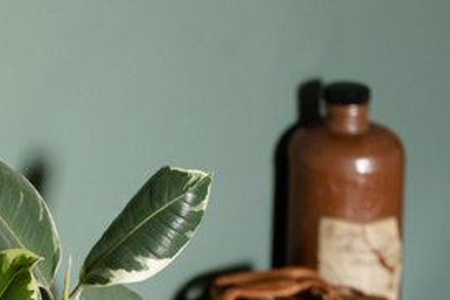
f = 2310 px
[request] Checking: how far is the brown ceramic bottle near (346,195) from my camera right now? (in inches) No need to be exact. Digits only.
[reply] 82
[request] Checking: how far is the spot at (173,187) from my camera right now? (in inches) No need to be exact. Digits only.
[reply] 69
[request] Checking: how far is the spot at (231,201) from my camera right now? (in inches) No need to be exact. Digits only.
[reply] 83
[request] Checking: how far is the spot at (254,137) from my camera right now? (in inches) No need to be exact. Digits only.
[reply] 83
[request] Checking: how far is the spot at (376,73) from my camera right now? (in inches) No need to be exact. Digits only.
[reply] 88
